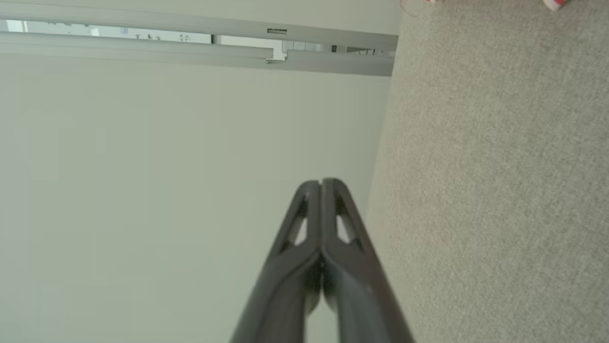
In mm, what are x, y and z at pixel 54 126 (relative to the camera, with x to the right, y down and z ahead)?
(-471, -86, 760)

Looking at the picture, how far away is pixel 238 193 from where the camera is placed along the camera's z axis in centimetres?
86.7

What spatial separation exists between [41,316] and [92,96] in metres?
0.611

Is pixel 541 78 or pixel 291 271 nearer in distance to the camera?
pixel 291 271

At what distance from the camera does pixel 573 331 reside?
0.557 ft

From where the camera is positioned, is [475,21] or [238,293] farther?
[238,293]

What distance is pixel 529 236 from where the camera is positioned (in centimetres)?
19.6

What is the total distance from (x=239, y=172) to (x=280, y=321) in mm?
787

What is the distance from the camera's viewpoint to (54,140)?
0.773m

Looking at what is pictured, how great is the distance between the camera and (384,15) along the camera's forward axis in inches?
28.16

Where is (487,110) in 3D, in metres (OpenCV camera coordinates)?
(0.105, -0.035, 0.233)

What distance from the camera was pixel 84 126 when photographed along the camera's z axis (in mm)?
767

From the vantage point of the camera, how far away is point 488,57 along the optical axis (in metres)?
0.233

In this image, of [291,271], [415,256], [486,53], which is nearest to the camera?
[291,271]

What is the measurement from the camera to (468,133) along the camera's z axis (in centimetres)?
25.2

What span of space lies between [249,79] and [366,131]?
252 mm

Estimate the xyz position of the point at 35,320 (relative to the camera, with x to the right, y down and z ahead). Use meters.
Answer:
(-0.660, 0.366, 0.997)

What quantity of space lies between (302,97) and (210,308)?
1.919ft

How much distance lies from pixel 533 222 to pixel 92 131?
783 mm

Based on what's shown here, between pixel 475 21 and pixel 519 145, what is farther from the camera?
pixel 475 21

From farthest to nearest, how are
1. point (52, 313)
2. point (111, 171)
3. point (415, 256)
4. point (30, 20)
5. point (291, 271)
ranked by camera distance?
point (52, 313) > point (111, 171) > point (30, 20) > point (415, 256) > point (291, 271)

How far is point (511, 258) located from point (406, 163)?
6.25 inches

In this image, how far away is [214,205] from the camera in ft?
2.877
